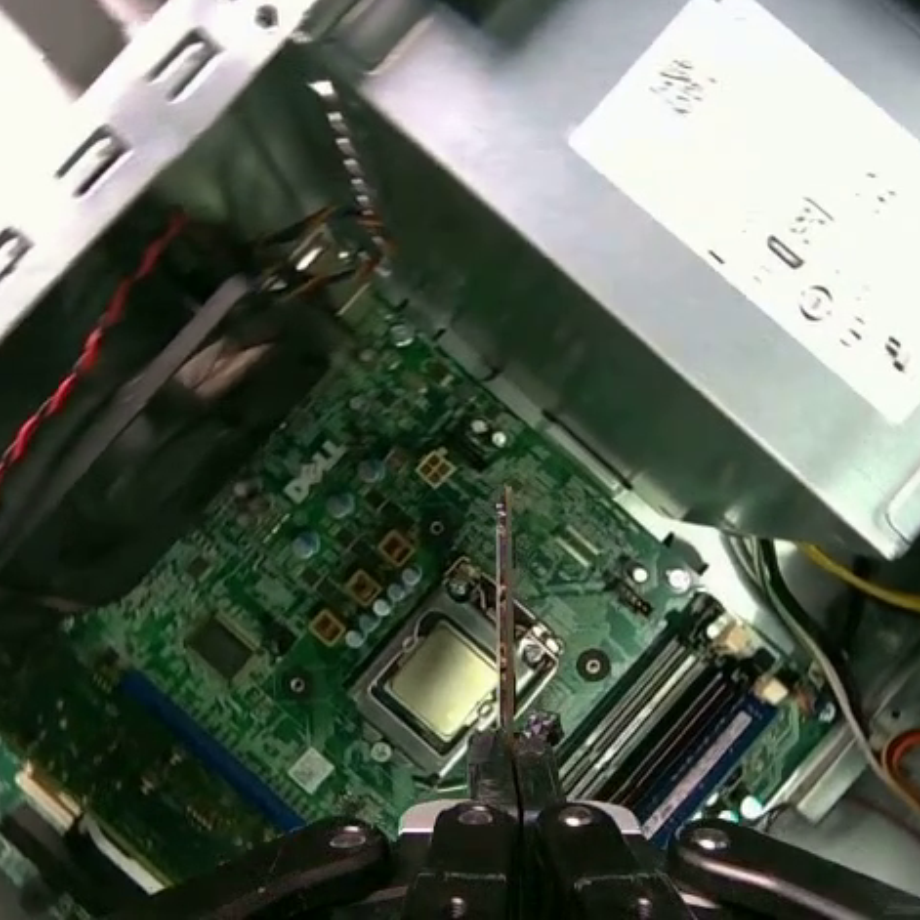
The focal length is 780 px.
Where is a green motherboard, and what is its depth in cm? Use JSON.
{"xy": [301, 647], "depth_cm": 27.8}
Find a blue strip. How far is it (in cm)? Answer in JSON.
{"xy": [137, 686], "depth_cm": 27.1}
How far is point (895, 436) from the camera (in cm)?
13.9
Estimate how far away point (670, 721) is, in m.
0.273
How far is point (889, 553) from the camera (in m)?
0.138
